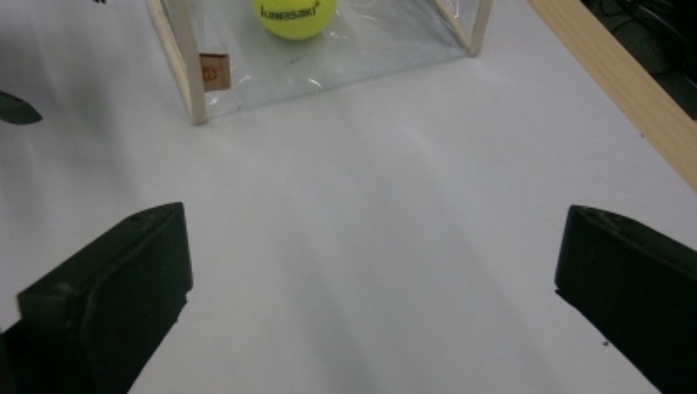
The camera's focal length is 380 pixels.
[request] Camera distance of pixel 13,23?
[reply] It's about 28.0 cm away.
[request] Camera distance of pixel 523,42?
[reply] It's about 35.7 cm away.
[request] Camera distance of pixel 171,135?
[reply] It's about 26.1 cm away.
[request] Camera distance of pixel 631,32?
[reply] It's about 142.9 cm away.
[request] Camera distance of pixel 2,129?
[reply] It's about 24.3 cm away.
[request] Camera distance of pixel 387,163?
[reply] It's about 27.7 cm away.
